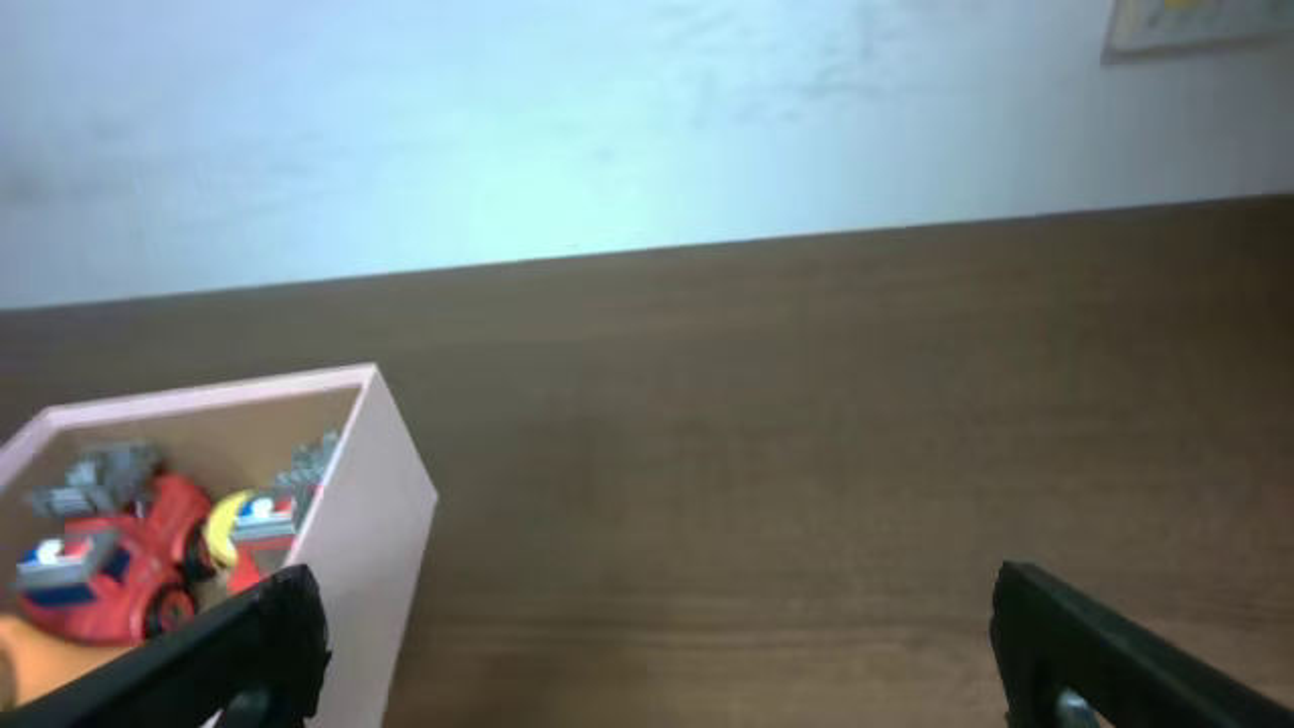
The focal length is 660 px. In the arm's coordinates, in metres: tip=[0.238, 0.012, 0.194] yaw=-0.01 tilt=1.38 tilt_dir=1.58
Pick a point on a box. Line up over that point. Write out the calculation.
Box: at (227, 431)
Spot straight below the gripper: below the image
Gap right in the image ≈ -0.244 m
Gap up in the image ≈ 0.209 m
Image right, in the arm's axes = (cos(yaw), sin(yaw)) = (cos(-0.01), sin(-0.01)) = (1.000, -0.010)
Image up, in the arm's axes = (-sin(yaw), cos(yaw)) = (0.010, 1.000)
Move = gap right × image right + gap up × image up = -0.244 × (1.000, -0.010) + 0.209 × (0.010, 1.000) = (-0.242, 0.211) m
Goal = tip + move = (0.238, 0.012) + (-0.242, 0.211) = (-0.004, 0.223) m
Length of the move = √((-0.242)² + 0.211²) = 0.321 m
Lined up before moving (within 0.02 m)? 0.321 ≥ 0.02, so no
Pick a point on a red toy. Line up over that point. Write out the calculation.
Red toy: at (106, 577)
Spot straight below the gripper: below the image
Gap right in the image ≈ -0.267 m
Gap up in the image ≈ 0.127 m
Image right, in the arm's axes = (cos(yaw), sin(yaw)) = (cos(-0.01), sin(-0.01)) = (1.000, -0.010)
Image up, in the arm's axes = (-sin(yaw), cos(yaw)) = (0.010, 1.000)
Move = gap right × image right + gap up × image up = -0.267 × (1.000, -0.010) + 0.127 × (0.010, 1.000) = (-0.266, 0.130) m
Goal = tip + move = (0.238, 0.012) + (-0.266, 0.130) = (-0.028, 0.142) m
Length of the move = √((-0.266)² + 0.130²) = 0.296 m
Lined up before moving (within 0.02 m)? 0.296 ≥ 0.02, so no
